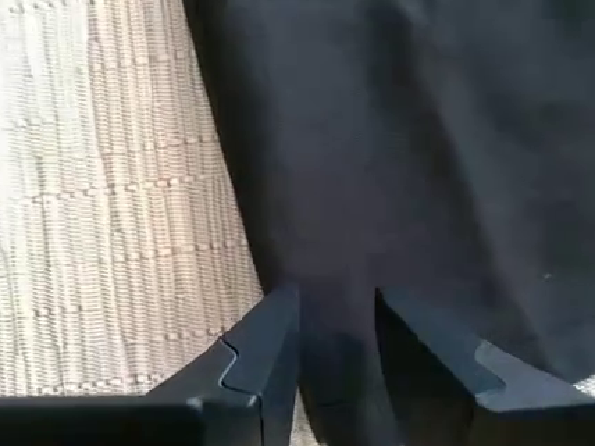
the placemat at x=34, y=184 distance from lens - 5 inches
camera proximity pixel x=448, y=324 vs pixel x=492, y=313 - pixel x=448, y=324
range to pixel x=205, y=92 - 5 inches
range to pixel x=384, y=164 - 5 inches
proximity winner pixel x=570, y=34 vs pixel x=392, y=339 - pixel x=392, y=339
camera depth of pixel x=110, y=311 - 5 inches
